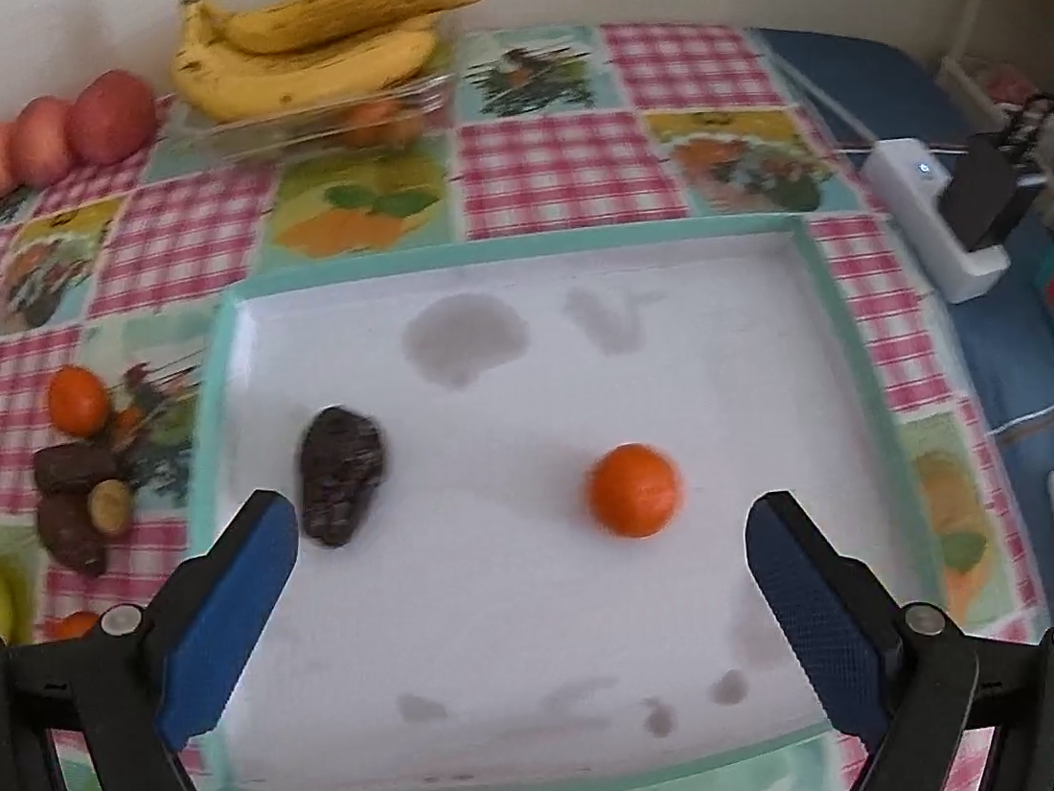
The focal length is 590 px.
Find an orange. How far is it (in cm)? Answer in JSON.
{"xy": [634, 488], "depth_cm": 20.9}
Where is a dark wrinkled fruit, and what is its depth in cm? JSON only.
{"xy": [340, 472], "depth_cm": 21.9}
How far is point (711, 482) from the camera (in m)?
0.24
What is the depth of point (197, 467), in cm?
21.9
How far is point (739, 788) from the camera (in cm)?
17.0
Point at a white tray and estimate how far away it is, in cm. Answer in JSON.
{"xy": [836, 290], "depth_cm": 25.4}
